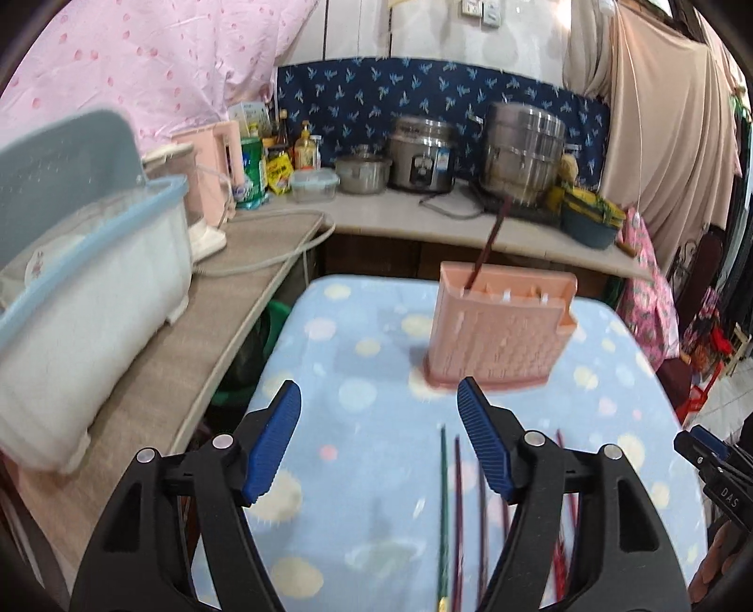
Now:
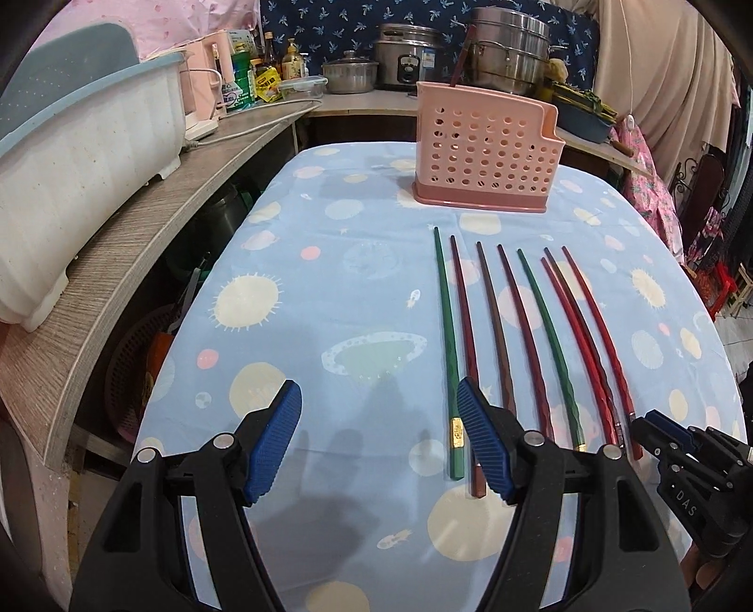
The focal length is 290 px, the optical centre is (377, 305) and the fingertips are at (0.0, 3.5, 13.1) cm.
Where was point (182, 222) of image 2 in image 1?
[202, 409]
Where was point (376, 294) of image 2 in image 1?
[387, 502]
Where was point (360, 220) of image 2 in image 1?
[373, 412]
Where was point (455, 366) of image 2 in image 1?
[446, 564]
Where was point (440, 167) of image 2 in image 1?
[453, 362]
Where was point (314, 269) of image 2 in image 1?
[332, 472]
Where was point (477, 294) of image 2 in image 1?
[472, 500]
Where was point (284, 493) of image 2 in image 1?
out of view
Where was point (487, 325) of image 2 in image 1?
[476, 528]
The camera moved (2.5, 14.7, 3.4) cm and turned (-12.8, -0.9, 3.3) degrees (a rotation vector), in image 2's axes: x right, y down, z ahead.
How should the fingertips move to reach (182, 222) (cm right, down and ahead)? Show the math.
In image 1: (202, 409)
Lens distortion: too large to triangulate
Depth by eye ≈ 24.0 cm
Right of the camera ≈ -20.1 cm
Down from the camera ≈ -8.5 cm
Offset = (right, down, depth) - fingertips = (-20.1, -8.5, 24.0) - (0.0, 3.5, 13.1) = (-20.1, -12.0, 10.9) cm
Would the fingertips close on that exact spot? no
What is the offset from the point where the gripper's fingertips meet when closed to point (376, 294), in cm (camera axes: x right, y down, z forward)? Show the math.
In image 1: (387, 502)
Lens distortion: too large to triangulate
Depth by eye ≈ 24.1 cm
Right of the camera = (x - centre x) · depth / focal length = (376 - 377) · 24.1 / 290 = -0.1 cm
Down from the camera = (y - centre y) · depth / focal length = (294 - 305) · 24.1 / 290 = -0.9 cm
Offset = (right, down, depth) - fingertips = (-0.1, -0.9, 24.1) - (0.0, 3.5, 13.1) = (-0.1, -4.4, 11.0) cm
Would the fingertips close on that exact spot? no
